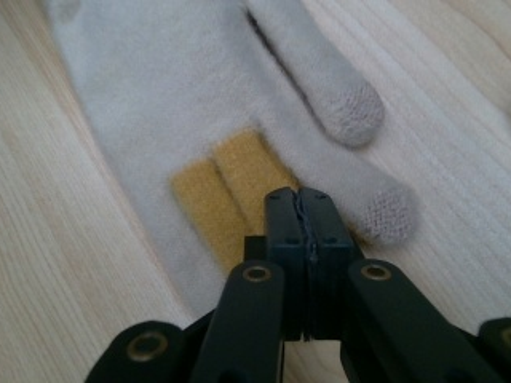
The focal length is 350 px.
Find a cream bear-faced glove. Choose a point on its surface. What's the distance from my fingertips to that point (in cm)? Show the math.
Where the fingertips would meet: pixel (292, 211), depth ≈ 11.2 cm
Cream bear-faced glove: pixel (190, 69), depth ≈ 13.1 cm
Ahead = object depth - fingertip depth = 13.1 - 11.2 = 1.9 cm
Right of the fingertips ≈ -3.7 cm
Down from the fingertips ≈ -5.3 cm
Straight-line distance = sqrt(ahead^2 + right^2 + down^2) = sqrt(1.9^2 + (-3.7)^2 + (-5.3)^2) = 6.7 cm
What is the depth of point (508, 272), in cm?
11.1
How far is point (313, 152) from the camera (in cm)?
9.9
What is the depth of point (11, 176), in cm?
13.9
